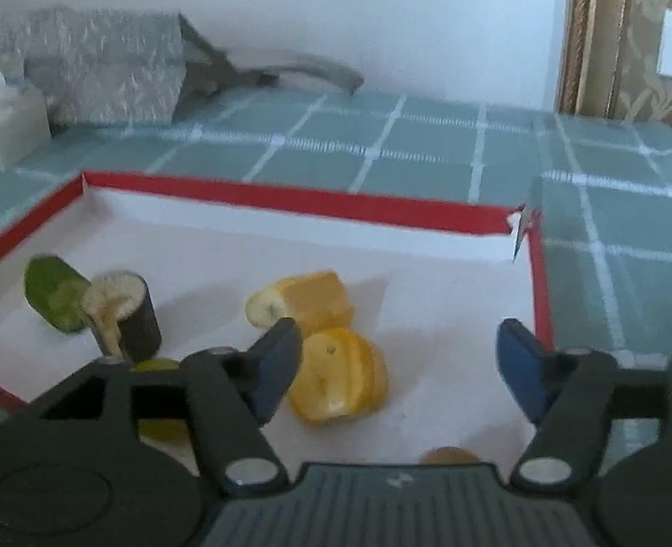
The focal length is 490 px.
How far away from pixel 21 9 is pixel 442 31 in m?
0.873

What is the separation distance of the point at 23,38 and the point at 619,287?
0.659m

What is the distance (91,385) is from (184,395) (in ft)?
0.060

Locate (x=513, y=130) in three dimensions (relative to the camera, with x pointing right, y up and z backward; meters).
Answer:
(0.183, 0.147, -0.483)

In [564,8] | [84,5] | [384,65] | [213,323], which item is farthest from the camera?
[84,5]

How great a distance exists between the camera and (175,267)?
0.986ft

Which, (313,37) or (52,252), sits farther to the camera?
(313,37)

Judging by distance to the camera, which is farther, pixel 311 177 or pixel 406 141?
pixel 406 141

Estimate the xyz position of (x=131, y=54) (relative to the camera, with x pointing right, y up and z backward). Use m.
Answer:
(-0.229, 0.226, -0.474)

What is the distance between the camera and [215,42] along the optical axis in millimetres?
750

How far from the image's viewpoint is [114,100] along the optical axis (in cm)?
49.2

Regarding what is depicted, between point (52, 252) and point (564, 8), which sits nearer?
point (52, 252)

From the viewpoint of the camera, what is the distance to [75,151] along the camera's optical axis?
18.32 inches

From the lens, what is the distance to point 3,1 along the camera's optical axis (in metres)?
0.800

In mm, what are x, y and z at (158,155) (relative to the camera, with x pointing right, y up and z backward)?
(-169, 106, -443)

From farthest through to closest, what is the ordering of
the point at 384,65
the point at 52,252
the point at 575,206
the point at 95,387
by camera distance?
the point at 384,65 → the point at 575,206 → the point at 52,252 → the point at 95,387

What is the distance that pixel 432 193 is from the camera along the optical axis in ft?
1.237

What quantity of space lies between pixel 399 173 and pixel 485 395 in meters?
0.233

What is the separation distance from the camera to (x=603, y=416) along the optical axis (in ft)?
0.225

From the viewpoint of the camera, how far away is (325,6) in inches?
26.57

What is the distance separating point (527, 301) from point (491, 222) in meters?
0.054

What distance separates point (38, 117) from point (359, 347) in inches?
18.64

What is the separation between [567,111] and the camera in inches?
22.47
